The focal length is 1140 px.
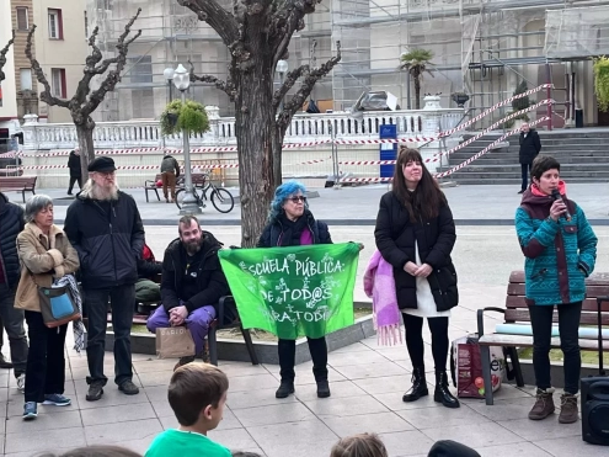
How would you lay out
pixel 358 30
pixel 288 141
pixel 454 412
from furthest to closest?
pixel 358 30 → pixel 288 141 → pixel 454 412

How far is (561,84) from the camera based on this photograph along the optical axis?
1549 inches

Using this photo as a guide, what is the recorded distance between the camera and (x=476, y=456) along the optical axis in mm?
3785

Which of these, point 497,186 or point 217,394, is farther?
point 497,186

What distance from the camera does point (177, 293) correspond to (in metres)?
9.39

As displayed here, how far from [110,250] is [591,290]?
144 inches

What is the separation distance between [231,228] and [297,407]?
51.7ft

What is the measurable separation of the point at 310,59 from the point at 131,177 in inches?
511

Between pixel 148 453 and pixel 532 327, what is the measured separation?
4191mm

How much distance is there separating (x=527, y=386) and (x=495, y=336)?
743 mm

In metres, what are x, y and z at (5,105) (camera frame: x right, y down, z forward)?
(-14.60, -6.01, 55.30)

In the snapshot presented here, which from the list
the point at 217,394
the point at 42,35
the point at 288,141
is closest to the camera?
the point at 217,394

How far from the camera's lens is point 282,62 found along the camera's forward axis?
3562 cm

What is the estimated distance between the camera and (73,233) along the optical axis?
29.1 feet

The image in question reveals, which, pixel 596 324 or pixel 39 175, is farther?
pixel 39 175

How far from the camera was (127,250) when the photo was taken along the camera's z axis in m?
8.88

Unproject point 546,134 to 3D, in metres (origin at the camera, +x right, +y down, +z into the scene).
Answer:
(7.04, -2.72, 33.18)

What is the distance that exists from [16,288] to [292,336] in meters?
2.18

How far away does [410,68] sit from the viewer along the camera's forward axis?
40.2m

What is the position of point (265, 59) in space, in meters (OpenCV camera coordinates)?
(-0.40, -1.71, 11.54)

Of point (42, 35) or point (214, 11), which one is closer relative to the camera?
point (214, 11)

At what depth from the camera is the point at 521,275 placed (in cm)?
889

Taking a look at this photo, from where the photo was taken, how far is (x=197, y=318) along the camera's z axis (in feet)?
30.0
